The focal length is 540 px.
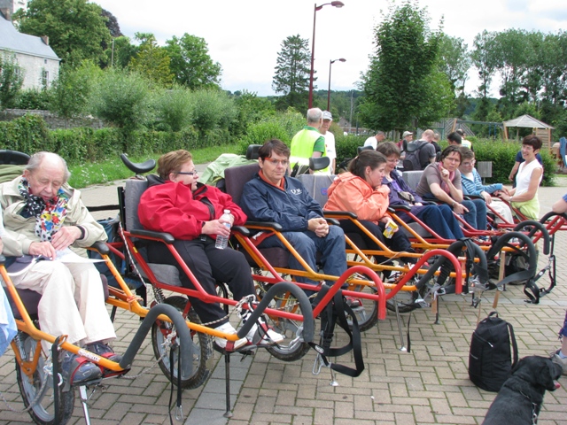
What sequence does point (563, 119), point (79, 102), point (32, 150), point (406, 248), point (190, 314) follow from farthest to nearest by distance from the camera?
point (563, 119)
point (79, 102)
point (32, 150)
point (406, 248)
point (190, 314)

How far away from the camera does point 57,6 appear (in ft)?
221

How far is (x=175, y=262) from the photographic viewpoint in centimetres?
385

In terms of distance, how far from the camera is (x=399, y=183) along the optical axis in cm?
622

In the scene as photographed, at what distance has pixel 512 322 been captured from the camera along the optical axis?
526 centimetres

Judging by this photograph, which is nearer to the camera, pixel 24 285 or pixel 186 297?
pixel 24 285

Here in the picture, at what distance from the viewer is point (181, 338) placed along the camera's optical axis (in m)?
2.38

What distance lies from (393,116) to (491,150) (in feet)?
14.5

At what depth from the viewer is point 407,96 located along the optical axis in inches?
745

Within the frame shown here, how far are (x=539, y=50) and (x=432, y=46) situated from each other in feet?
194

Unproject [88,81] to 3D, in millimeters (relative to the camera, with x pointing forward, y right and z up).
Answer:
(31203, -11296, 7556)

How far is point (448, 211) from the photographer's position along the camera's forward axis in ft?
18.8

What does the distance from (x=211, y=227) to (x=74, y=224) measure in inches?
37.2

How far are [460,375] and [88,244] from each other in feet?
9.45

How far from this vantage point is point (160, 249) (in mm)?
3938

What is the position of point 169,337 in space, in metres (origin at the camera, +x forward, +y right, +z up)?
(2.89, -0.61, -0.67)

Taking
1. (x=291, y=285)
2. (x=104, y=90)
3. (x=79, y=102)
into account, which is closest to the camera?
(x=291, y=285)

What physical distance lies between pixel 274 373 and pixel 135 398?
40.5 inches

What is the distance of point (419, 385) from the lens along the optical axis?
12.7 feet

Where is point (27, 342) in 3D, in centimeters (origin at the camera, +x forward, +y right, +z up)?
(334, -159, -80)

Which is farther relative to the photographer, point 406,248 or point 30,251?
point 406,248

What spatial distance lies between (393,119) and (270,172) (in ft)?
51.9
